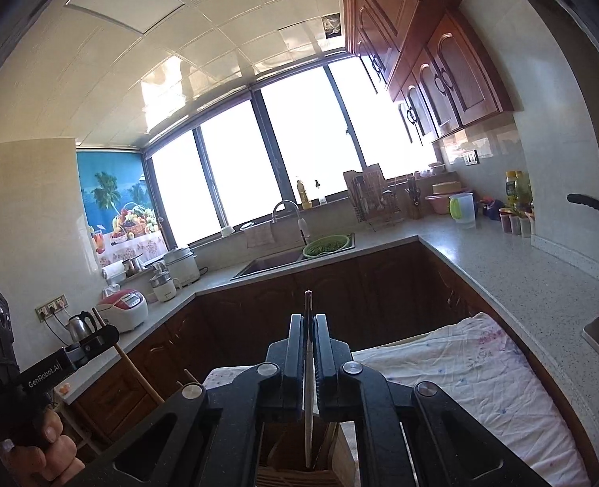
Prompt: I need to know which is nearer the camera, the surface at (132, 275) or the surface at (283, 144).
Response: surface at (132, 275)

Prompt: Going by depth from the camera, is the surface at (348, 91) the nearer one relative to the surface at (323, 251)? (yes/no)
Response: no

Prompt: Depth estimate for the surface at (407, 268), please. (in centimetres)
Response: 121

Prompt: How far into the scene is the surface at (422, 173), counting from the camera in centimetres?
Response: 157

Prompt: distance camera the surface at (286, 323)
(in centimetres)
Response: 144

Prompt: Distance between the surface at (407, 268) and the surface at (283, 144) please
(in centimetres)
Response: 140

